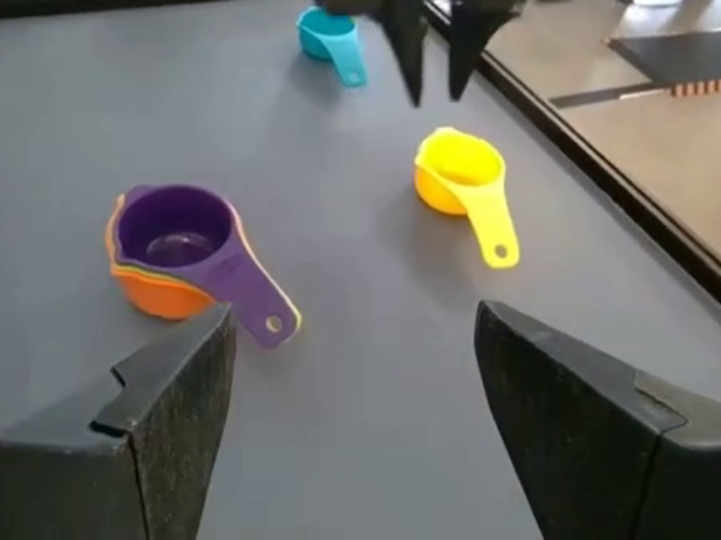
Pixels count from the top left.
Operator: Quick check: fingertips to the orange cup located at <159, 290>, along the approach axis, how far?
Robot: around 8.1 in
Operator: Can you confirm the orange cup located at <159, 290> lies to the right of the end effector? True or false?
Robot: false
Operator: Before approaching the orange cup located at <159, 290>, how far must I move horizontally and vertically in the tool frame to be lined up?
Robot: left 4.3 in, down 3.5 in
